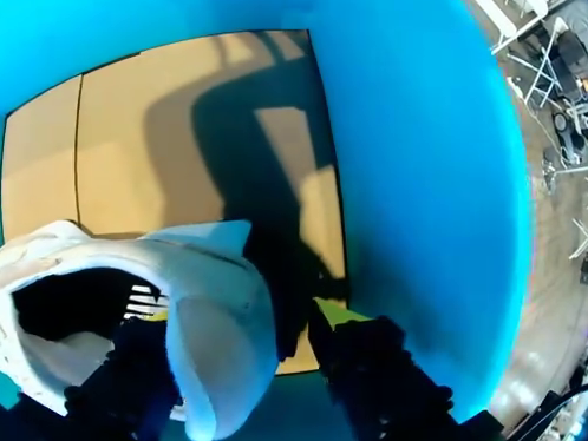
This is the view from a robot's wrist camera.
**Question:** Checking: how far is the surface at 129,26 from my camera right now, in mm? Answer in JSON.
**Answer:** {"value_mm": 112}

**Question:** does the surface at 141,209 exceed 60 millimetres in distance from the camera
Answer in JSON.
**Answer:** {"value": true}

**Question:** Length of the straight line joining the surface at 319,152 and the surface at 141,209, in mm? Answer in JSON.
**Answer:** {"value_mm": 136}

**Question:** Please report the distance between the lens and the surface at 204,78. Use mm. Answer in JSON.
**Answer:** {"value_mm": 159}

